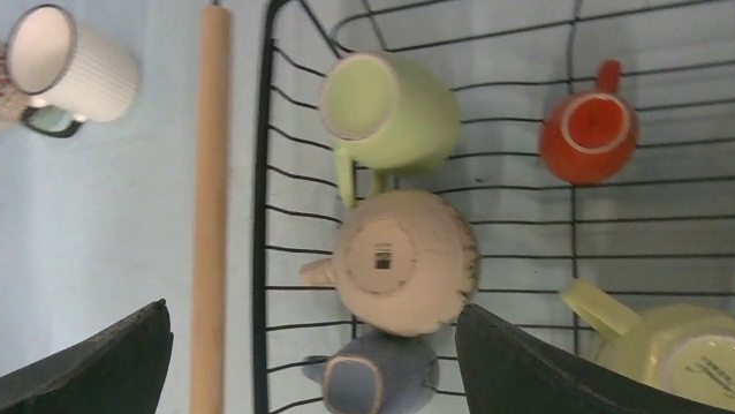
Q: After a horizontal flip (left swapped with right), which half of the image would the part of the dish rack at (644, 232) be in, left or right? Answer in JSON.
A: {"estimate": "left"}
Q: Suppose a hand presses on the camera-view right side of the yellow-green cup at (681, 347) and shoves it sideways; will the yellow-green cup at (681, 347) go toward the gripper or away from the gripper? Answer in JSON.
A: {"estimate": "toward the gripper"}
